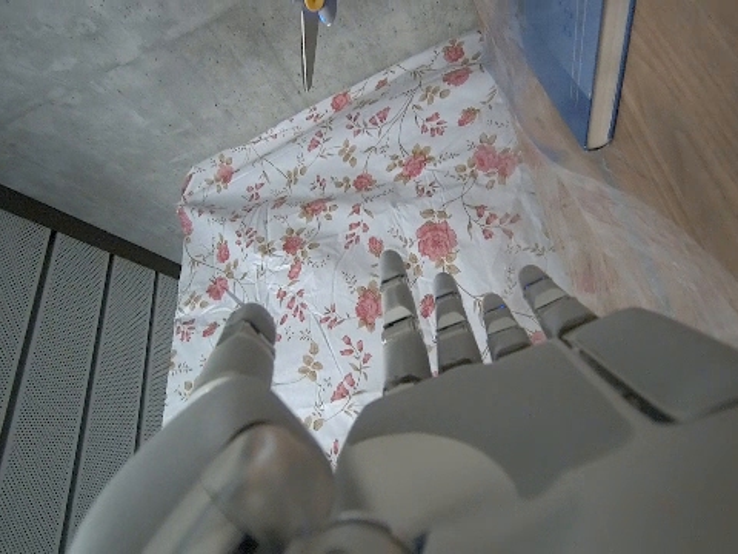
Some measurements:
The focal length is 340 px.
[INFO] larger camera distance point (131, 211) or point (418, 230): point (131, 211)
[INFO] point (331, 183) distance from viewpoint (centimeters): 87
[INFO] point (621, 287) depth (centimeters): 32
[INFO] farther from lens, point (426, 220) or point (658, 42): point (426, 220)
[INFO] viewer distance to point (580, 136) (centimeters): 28
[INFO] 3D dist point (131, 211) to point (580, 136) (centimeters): 162
